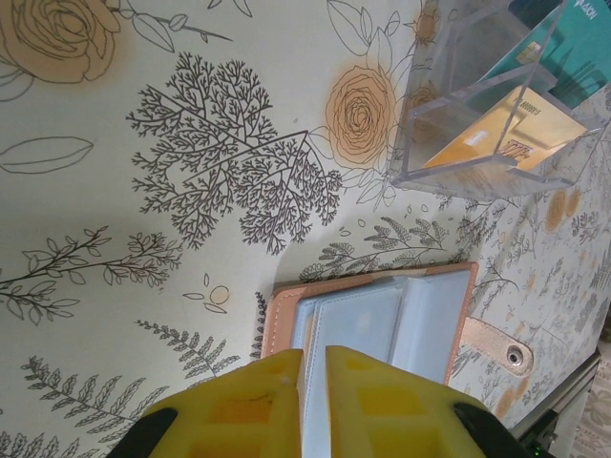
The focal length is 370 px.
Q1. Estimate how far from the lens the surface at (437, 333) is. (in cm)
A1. 22.2 cm

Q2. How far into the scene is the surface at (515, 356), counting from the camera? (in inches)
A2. 9.1 in

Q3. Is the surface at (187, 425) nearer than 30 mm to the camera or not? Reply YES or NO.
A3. NO

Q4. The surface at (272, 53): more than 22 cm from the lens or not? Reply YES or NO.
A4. NO

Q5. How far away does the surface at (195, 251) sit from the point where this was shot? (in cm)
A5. 12.3 cm

